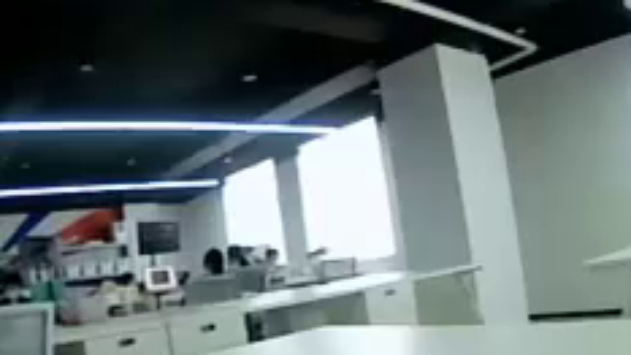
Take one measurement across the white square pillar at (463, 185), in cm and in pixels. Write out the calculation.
True size ≈ 104.8 cm
Endpoints: (392, 197), (508, 179)
Apparent size = sqrt((508 - 392)^2 + (197 - 179)^2) = 117 px
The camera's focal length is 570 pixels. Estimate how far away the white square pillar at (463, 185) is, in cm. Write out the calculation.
Depth = focal length * true size / apparent size = 570 * 104.8 / 117 = 510.6 cm
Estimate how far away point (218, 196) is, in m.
6.825
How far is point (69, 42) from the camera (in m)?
3.640
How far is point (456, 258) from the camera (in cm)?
476.8
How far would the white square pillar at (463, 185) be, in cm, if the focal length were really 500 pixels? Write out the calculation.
Depth = focal length * true size / apparent size = 500 * 104.8 / 117 = 447.9 cm
